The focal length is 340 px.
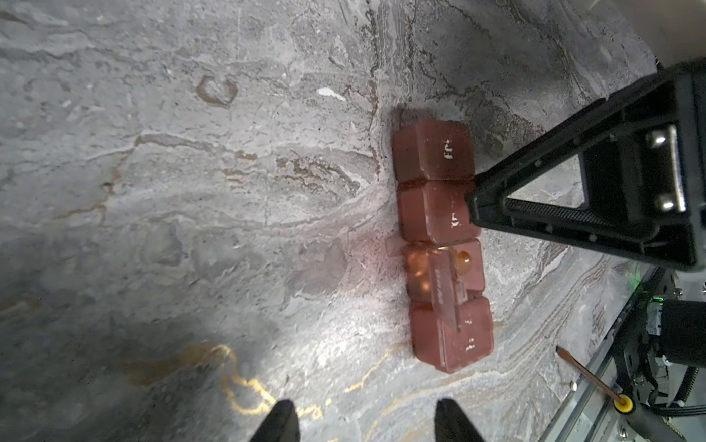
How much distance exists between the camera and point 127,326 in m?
0.109

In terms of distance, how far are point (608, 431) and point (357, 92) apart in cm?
34.3

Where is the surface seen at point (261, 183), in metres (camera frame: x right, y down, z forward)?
(-0.036, -0.014, 0.137)

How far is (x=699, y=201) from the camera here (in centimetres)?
11.0

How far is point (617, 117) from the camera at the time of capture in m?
0.119

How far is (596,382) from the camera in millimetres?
269

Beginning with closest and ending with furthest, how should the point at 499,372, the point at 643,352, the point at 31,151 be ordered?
the point at 31,151, the point at 499,372, the point at 643,352

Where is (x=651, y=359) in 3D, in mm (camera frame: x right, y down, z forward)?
(295, 128, 318)

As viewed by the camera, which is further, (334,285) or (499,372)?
(499,372)

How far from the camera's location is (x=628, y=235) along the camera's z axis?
12.2 cm

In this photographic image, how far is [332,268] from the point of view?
151 mm

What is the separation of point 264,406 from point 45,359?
6.8cm

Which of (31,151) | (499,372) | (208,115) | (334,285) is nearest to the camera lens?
(31,151)

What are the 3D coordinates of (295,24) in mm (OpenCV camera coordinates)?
(-25, -81, 152)

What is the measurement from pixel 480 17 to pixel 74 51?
0.232 metres

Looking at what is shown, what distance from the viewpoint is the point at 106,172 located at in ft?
0.359

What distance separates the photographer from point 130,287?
0.361ft

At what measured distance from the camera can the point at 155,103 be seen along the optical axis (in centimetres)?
11.9

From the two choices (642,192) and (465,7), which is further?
(465,7)

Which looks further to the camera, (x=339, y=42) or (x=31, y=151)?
(x=339, y=42)

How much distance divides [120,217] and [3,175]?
28mm

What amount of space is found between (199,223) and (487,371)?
18.3 cm

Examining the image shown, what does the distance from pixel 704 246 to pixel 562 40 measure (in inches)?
10.11
